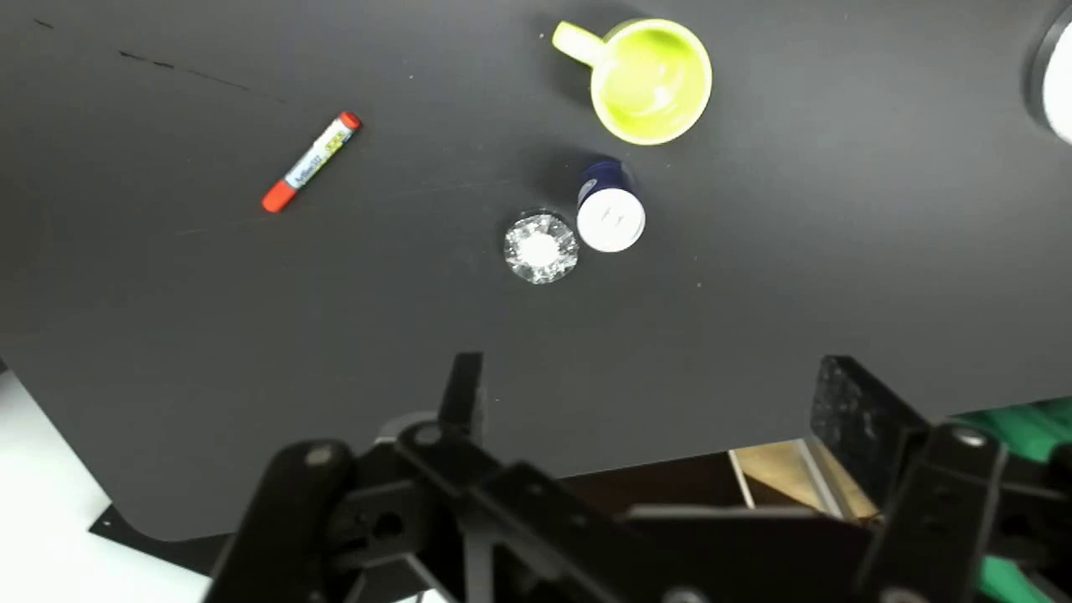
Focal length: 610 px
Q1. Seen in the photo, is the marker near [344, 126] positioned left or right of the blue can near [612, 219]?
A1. Left

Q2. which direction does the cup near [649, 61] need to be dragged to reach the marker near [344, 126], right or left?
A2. Left

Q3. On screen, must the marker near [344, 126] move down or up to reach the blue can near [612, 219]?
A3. Down

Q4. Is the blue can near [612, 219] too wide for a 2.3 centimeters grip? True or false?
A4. True

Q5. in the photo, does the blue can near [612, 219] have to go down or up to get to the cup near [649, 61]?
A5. Up

